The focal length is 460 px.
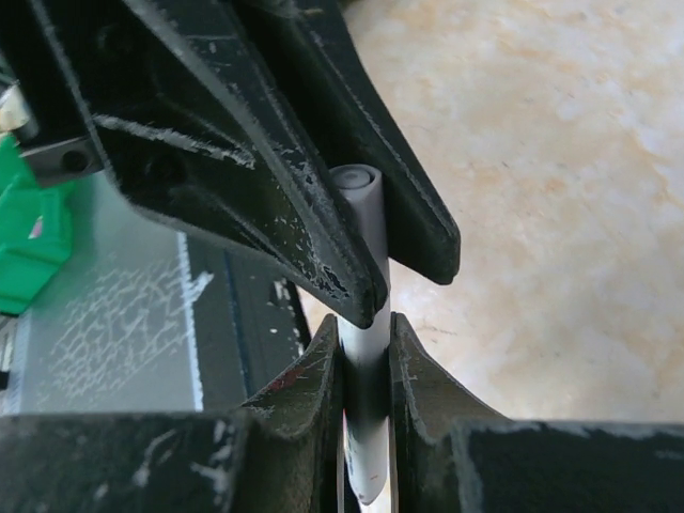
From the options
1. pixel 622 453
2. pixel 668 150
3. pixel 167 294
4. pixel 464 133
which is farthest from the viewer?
pixel 167 294

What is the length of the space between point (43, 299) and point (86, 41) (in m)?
0.734

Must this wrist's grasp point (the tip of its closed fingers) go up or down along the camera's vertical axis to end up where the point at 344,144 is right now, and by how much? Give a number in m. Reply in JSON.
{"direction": "up", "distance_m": 0.044}

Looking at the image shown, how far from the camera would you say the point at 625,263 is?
0.238m

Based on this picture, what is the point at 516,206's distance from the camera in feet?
0.953

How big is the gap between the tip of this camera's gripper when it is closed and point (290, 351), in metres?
0.236

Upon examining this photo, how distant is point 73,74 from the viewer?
0.101 m

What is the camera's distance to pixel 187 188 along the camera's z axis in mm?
112

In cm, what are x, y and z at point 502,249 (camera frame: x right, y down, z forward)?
(10.3, -0.4, 28.7)

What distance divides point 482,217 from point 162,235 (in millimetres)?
393

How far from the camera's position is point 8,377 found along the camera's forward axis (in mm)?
692

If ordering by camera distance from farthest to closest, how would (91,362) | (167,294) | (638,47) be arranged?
(91,362) > (167,294) > (638,47)

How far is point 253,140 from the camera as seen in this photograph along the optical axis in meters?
0.079

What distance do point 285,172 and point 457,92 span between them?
0.316 metres

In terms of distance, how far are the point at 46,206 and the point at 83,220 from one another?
0.053m

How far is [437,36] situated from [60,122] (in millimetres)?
347

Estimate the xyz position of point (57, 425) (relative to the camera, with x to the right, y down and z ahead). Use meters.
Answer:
(-0.021, 0.013, 0.036)

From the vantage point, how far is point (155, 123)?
0.102 m

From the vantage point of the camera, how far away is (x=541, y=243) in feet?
0.893

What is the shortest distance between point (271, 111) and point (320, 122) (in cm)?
1.9

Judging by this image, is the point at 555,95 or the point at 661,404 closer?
the point at 661,404

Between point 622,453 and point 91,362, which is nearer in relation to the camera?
point 622,453

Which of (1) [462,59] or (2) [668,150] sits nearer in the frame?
(2) [668,150]

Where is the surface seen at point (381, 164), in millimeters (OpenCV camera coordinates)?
(8, -18, 88)

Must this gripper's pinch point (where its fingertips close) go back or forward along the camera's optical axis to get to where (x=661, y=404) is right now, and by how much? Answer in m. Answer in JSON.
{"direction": "forward", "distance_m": 0.059}

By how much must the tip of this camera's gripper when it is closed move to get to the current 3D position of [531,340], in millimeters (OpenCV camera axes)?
(100, 27, 109)

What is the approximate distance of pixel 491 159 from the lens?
0.315m
